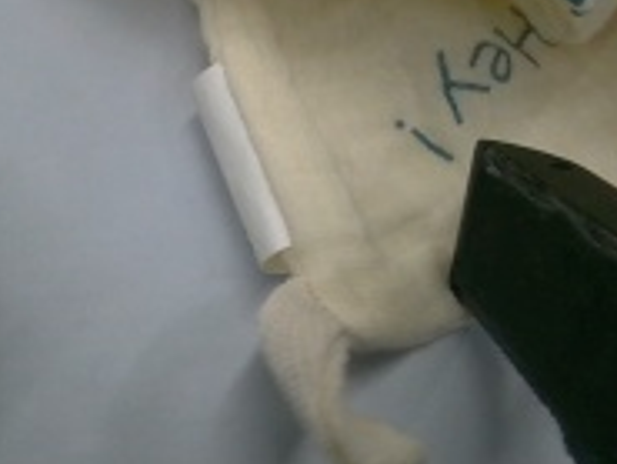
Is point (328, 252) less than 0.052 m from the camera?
No
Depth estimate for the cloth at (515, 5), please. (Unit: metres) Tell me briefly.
Close to 0.118 m.
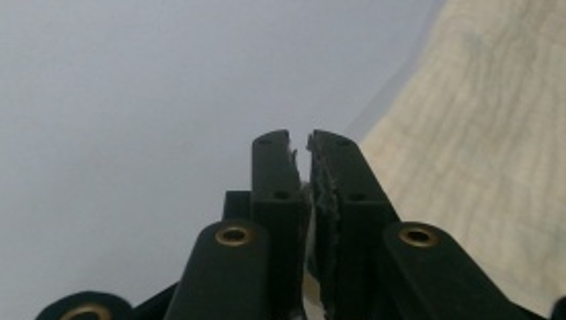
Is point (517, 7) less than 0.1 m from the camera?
No
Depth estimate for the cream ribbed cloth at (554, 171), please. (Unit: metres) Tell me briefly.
Close to 0.198 m.
